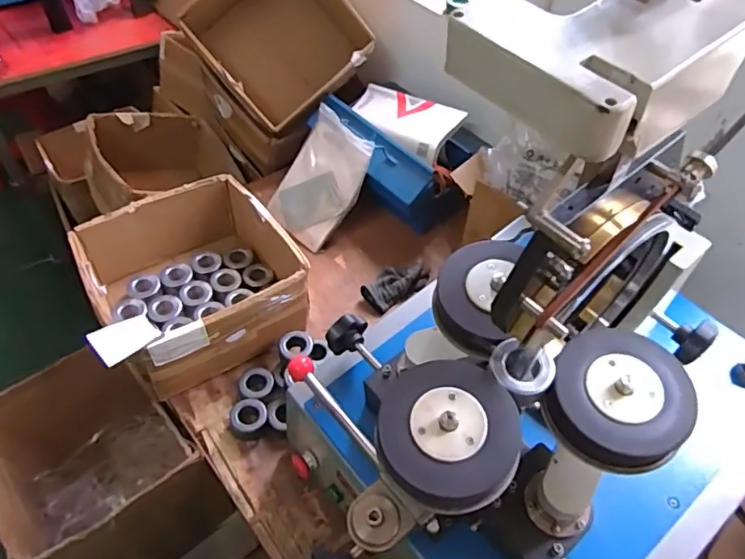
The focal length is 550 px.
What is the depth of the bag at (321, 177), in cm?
121.4
